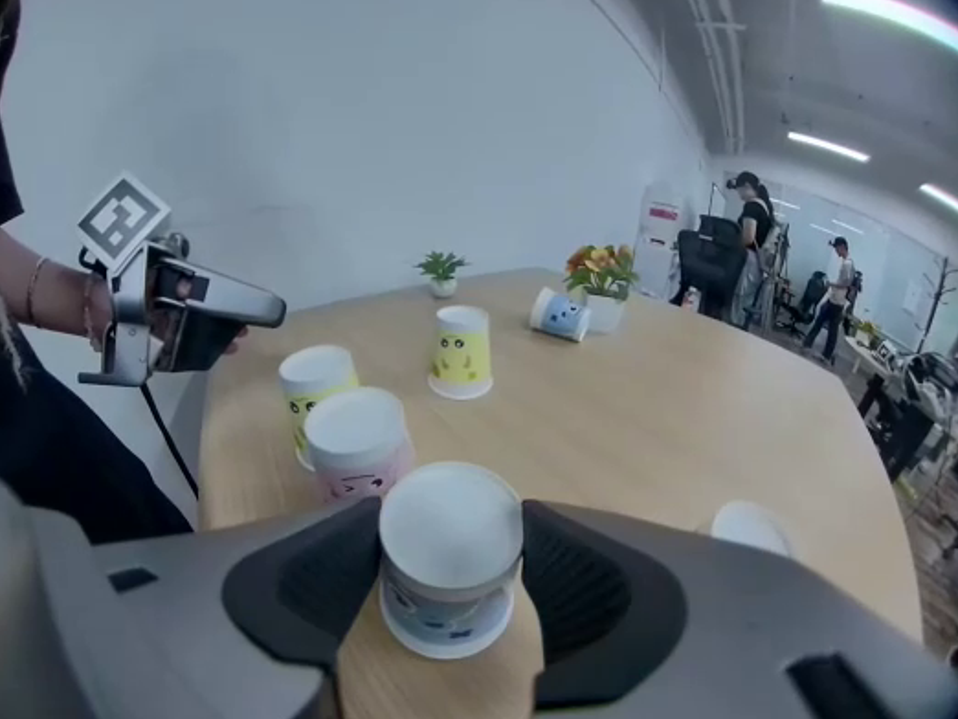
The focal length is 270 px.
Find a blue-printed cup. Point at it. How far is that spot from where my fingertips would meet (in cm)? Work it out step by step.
Where the fingertips would meet: pixel (431, 492), depth ≈ 10.7 cm
Blue-printed cup: pixel (555, 312), depth ≈ 40.6 cm
Forward = object depth - fingertip depth = 40.6 - 10.7 = 29.9 cm
Right of the fingertips ≈ 17.3 cm
Down from the fingertips ≈ -13.1 cm
Straight-line distance = √(forward² + right² + down²) = √(29.9² + 17.3² + (-13.1)²) = 36.9 cm
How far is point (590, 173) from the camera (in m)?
1.082
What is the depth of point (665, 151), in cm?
162.8
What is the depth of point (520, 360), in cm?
36.7
